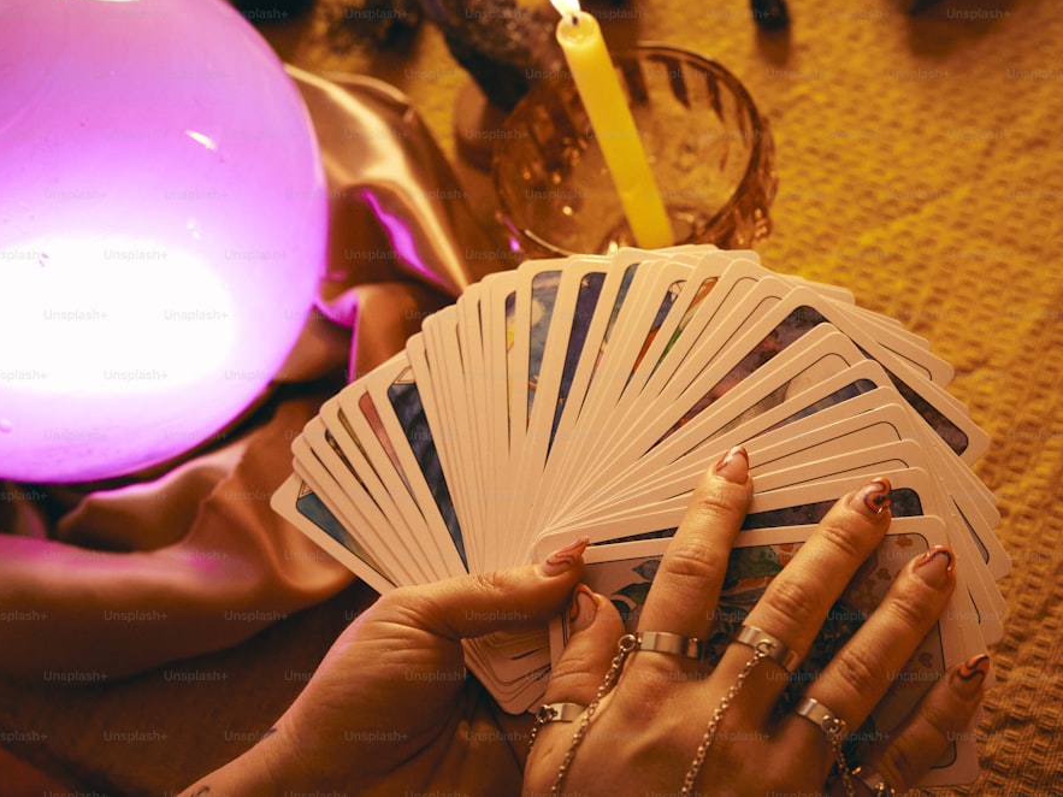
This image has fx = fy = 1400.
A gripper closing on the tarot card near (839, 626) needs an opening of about 6.3cm.
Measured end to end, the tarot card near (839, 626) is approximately 11.2cm.
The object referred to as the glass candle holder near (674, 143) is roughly 11.1cm long.
